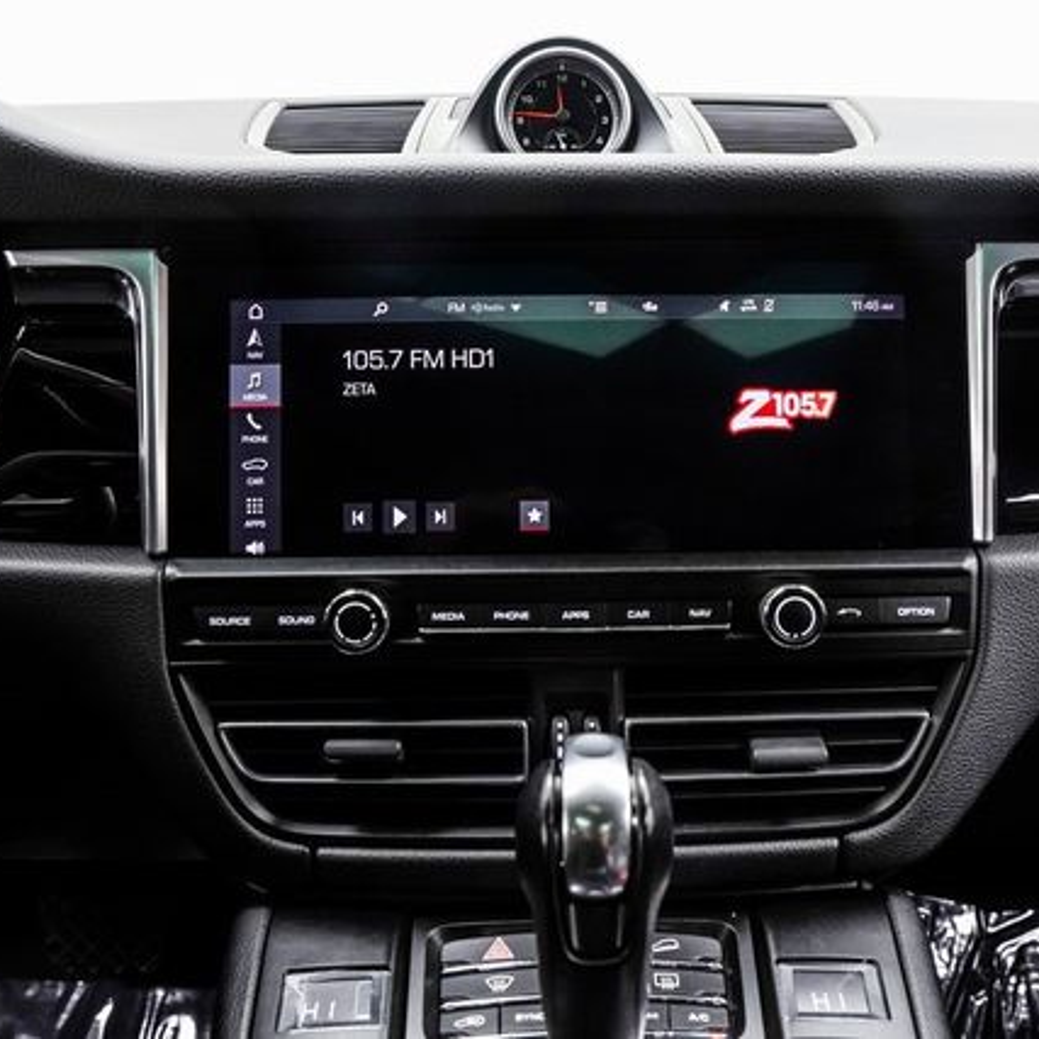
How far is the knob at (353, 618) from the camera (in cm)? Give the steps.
Opposite edges: (357, 588), (357, 654)
Physical span ≈ 2.5 cm
Span in the image = 654 - 588 = 66 px
Focal length ≈ 1210 px
Depth = focal length · physical span / span in the image = 1210 · 2.5 / 66 = 45.8 cm
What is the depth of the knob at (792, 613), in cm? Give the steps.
Opposite edges: (759, 617), (826, 617)
Physical span ≈ 2.5 cm
Span in the image = 826 - 759 = 67 px
Depth = focal length · physical span / span in the image = 1210 · 2.5 / 67 = 45.1 cm
